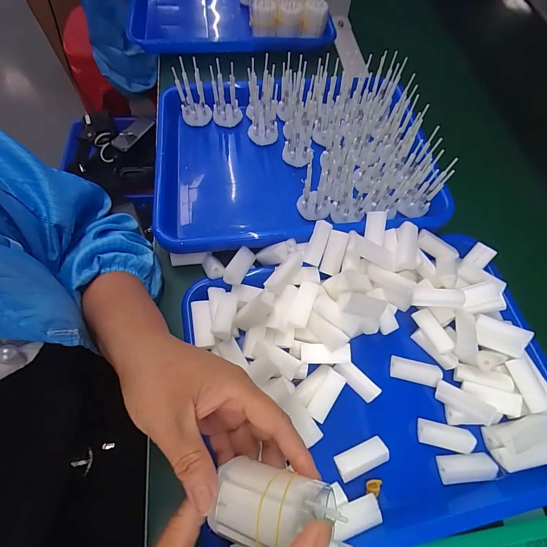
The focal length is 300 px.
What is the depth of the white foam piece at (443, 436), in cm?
27.5
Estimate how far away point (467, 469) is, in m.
0.261
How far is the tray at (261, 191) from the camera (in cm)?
37.3
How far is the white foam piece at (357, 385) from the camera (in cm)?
29.1
